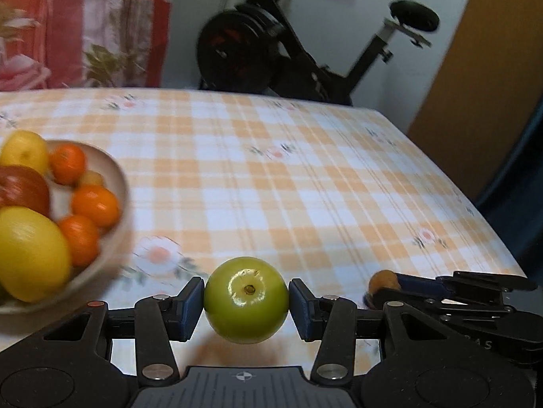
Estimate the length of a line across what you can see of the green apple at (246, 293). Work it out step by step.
Actual size ≈ 4.4 cm
Opposite edges: (246, 256), (246, 343)
Apparent size = 343 − 256 = 87 px
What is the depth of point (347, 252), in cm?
27.9
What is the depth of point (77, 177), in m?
0.251
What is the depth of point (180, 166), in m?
0.319
